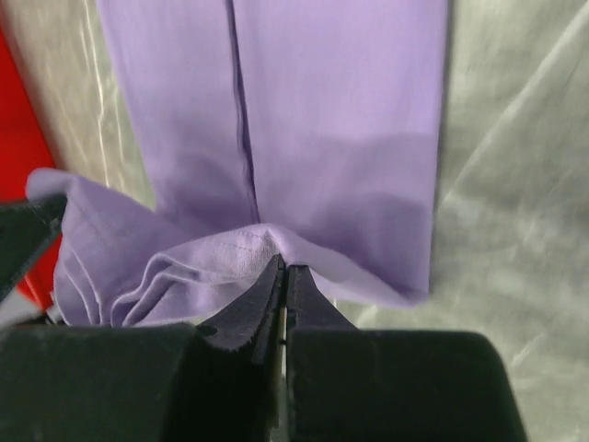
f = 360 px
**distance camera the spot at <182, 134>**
Approx. 261 millimeters.

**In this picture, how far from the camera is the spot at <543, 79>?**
Approx. 136 millimeters.

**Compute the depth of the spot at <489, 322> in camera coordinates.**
Approx. 194 millimeters.

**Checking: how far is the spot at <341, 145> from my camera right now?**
Approx. 193 millimeters.

